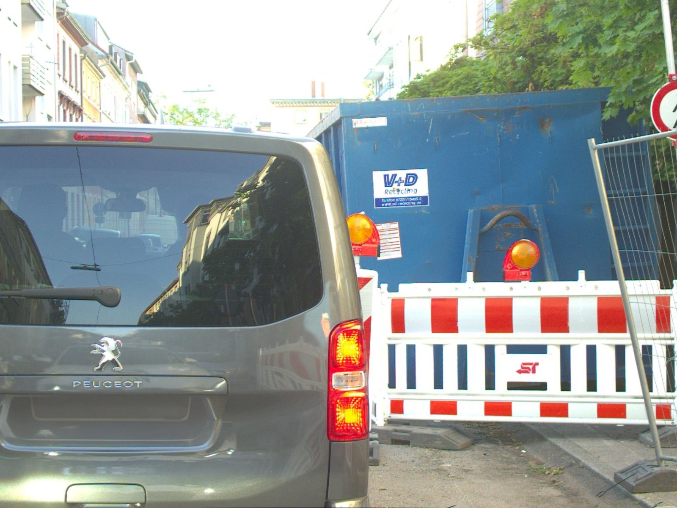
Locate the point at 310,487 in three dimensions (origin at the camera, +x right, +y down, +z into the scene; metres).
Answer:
(-0.09, 0.76, 4.75)

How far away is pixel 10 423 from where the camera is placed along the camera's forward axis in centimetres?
466

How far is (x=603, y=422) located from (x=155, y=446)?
582 centimetres

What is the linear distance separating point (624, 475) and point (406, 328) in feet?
6.63

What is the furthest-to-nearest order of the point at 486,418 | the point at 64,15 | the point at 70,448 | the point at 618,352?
the point at 64,15 > the point at 618,352 > the point at 486,418 > the point at 70,448

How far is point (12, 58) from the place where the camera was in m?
44.8

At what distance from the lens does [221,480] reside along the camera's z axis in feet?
15.5

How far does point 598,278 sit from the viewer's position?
11846mm

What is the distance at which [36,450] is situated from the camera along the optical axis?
4637 millimetres

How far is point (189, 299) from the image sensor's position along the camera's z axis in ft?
15.5

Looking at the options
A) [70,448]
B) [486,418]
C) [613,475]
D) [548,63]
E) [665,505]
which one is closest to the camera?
[70,448]

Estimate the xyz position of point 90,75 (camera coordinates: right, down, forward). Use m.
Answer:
(-11.74, -8.38, 68.48)

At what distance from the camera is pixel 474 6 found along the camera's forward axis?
191 ft

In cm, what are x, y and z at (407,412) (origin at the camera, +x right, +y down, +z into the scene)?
(49, 112, 1032)

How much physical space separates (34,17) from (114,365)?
4624cm

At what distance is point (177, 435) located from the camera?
4.73 meters

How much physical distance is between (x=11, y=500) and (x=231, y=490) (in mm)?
708

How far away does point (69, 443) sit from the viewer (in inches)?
181

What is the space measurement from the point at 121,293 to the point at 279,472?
2.57ft

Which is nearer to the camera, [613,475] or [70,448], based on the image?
[70,448]

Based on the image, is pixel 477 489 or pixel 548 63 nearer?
pixel 477 489

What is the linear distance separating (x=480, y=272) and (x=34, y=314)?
706cm
